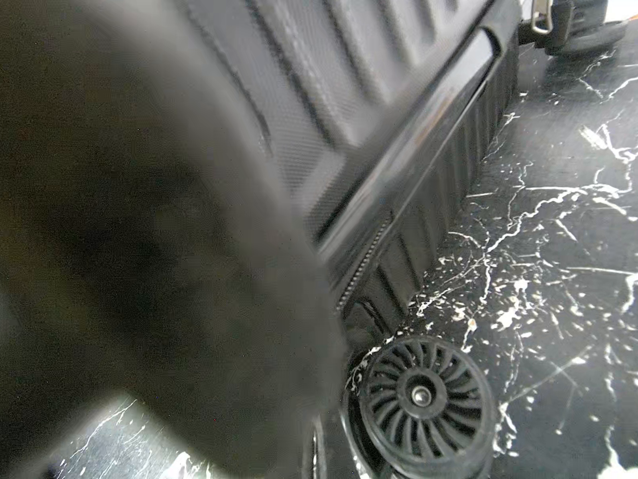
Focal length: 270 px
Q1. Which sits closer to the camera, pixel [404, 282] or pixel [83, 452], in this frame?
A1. pixel [404, 282]

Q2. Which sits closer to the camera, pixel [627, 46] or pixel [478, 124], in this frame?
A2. pixel [478, 124]

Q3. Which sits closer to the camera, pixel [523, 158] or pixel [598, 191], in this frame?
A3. pixel [598, 191]

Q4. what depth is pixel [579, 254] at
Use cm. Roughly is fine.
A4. 15

